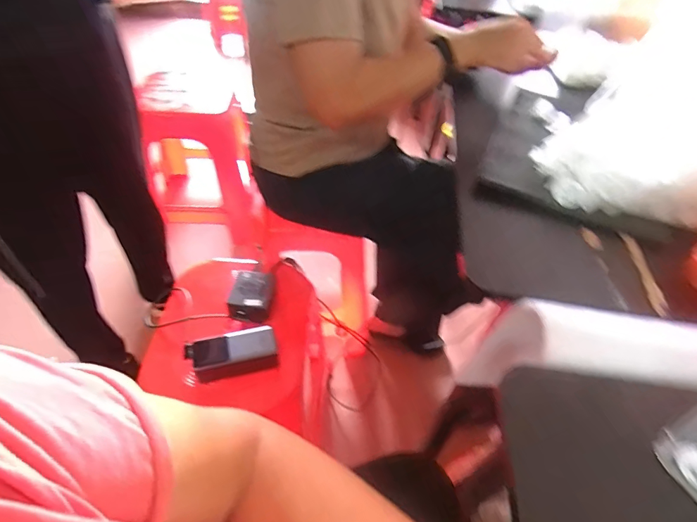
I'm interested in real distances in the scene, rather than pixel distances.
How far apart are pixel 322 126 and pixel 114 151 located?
0.409m

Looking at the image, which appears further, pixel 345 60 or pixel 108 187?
pixel 108 187

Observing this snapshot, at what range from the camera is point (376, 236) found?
3.025 ft

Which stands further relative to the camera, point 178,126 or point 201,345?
point 178,126

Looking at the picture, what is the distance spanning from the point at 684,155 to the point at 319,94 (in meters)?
0.625

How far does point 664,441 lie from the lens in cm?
34.6

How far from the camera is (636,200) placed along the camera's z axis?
53.6 cm

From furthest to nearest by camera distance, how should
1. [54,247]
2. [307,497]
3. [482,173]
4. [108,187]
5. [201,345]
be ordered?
[54,247] → [108,187] → [201,345] → [482,173] → [307,497]

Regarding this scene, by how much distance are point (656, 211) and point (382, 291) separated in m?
0.684

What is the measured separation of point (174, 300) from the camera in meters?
0.762

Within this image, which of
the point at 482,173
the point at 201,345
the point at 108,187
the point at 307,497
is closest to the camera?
the point at 307,497

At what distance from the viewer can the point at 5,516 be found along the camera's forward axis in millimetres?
144

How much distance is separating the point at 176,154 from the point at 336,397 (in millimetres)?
1105

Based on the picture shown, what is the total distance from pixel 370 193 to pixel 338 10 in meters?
0.364

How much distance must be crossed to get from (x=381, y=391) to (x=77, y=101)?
0.891 meters

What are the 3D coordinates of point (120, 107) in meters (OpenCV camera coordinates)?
(-0.385, -0.258, 0.699)

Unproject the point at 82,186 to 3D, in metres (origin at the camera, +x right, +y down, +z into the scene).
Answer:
(-0.571, -0.159, 0.889)

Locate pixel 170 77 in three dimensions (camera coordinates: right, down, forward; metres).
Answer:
(-0.549, -0.568, 1.280)

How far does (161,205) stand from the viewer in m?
1.368

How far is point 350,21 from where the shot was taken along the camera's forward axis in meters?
0.823

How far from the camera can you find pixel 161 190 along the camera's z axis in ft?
5.236

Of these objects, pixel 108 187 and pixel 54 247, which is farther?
pixel 54 247

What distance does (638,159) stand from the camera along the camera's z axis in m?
0.686
